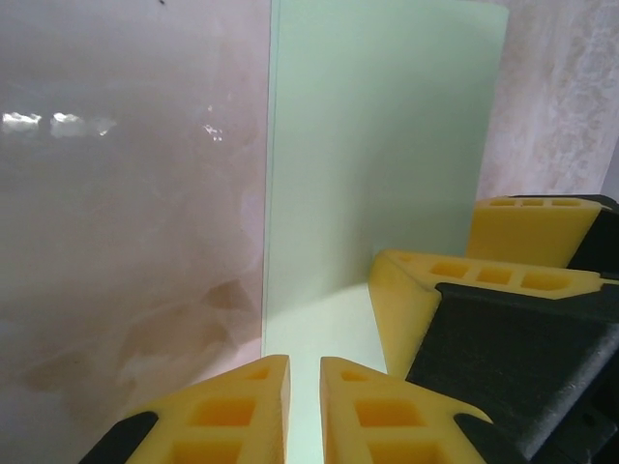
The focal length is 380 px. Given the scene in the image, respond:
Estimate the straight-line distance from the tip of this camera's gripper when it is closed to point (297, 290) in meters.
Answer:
0.026

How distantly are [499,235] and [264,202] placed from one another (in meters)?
0.107

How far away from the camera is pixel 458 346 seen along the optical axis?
85 mm

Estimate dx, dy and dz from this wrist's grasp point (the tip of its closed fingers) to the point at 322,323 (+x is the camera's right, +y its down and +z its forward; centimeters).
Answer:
(0.6, -0.5, 3.2)

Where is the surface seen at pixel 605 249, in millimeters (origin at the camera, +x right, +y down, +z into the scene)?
(106, 5, 132)

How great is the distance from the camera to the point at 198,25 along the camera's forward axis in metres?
0.070

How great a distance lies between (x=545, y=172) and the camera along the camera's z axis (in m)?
0.278

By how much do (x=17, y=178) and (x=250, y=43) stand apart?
49 mm

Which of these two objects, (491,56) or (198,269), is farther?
(491,56)

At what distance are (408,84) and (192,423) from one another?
111 mm

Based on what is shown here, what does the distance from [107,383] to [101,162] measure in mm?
45

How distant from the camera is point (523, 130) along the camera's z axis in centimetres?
21.7

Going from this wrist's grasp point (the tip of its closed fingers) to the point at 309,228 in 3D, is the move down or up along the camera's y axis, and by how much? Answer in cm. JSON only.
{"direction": "up", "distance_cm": 3.6}

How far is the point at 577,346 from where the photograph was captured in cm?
7.2

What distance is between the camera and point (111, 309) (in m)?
0.074

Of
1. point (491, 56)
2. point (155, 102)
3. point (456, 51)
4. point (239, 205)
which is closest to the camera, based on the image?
point (155, 102)

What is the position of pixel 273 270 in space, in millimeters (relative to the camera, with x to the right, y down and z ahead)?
(-8, 9, 102)

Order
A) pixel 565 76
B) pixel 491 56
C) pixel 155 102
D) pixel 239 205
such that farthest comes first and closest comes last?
pixel 565 76
pixel 491 56
pixel 239 205
pixel 155 102

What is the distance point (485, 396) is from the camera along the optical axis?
85 millimetres

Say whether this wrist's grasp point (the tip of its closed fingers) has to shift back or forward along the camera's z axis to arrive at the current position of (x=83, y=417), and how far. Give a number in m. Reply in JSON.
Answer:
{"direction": "back", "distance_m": 0.018}

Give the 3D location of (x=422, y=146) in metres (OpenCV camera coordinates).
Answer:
(0.043, -0.032, 0.137)

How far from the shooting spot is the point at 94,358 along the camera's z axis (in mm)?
74

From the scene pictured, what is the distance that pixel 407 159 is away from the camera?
0.132 metres

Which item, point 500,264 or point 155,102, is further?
point 500,264

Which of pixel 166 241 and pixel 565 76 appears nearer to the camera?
pixel 166 241

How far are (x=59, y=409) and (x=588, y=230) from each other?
164mm

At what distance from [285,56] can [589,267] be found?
13.0 centimetres
